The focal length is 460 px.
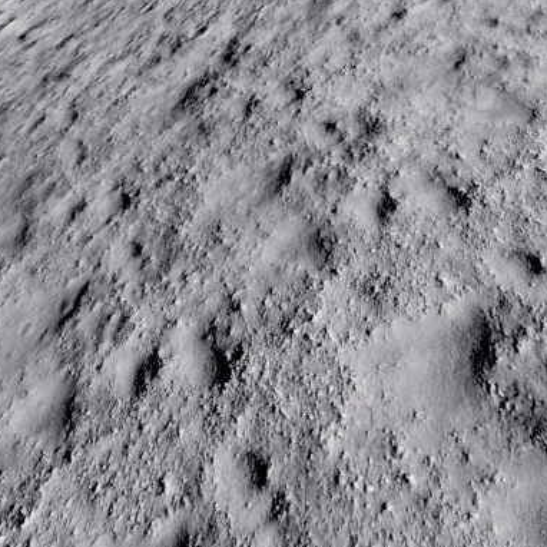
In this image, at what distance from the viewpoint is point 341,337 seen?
5895 millimetres

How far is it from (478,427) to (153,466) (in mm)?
3589

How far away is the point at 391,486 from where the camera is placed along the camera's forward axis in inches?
192

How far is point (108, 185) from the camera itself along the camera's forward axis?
895 centimetres

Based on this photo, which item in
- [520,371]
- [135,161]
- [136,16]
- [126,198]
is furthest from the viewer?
[136,16]

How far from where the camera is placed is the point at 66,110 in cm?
1118

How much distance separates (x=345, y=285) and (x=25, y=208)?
693 centimetres

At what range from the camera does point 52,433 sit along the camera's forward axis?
6.06 meters

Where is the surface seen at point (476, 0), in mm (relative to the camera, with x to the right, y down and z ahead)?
(4358, -5902, 9462)

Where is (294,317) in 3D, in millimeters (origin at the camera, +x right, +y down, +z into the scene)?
(265, 544, 6213)

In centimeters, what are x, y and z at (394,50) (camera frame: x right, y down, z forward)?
(251, -465, 917)

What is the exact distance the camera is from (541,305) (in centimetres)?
553

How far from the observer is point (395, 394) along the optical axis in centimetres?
535

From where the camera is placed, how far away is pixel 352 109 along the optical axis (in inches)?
332

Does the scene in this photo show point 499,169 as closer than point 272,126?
Yes

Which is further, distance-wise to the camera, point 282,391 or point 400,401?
point 282,391

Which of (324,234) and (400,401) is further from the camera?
(324,234)

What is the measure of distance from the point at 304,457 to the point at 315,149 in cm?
508

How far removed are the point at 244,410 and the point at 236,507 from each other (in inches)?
39.6

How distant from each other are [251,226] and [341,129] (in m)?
2.60

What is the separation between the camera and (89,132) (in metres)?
10.3

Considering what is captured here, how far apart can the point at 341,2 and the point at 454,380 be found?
9.75 m

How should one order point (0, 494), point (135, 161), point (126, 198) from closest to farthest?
point (0, 494) < point (126, 198) < point (135, 161)
